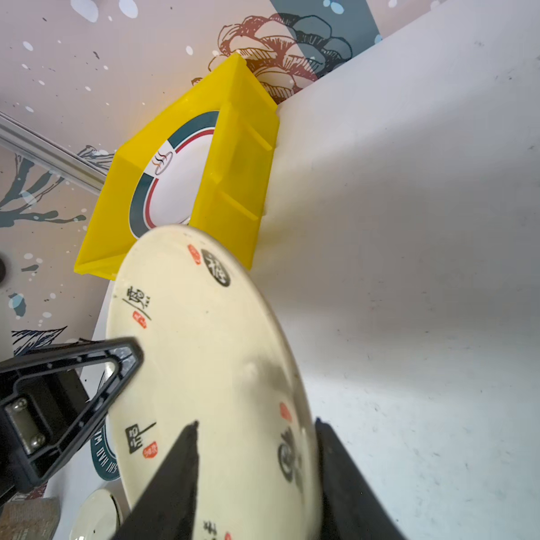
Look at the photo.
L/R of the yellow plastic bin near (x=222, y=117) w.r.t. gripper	left
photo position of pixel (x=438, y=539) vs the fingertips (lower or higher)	lower
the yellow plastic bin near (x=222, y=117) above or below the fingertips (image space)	above
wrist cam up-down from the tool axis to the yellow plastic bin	7.4 cm up
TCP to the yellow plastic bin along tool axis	30.1 cm
